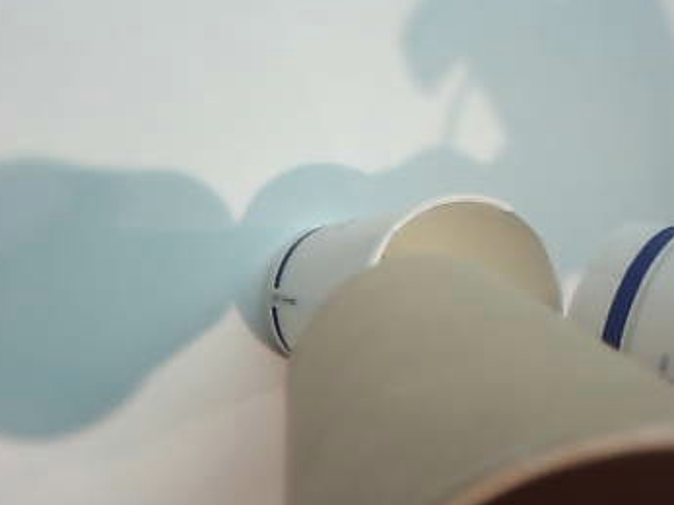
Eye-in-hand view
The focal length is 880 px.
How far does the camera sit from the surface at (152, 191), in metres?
Estimated at 0.293 m.

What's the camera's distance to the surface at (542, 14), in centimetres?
It's about 37.3 cm away.

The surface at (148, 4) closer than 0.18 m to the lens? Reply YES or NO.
NO.

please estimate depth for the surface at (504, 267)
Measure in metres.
It's about 0.272 m away.

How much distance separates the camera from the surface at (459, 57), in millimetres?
The depth is 352 mm.

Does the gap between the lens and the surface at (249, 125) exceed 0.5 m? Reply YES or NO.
NO.

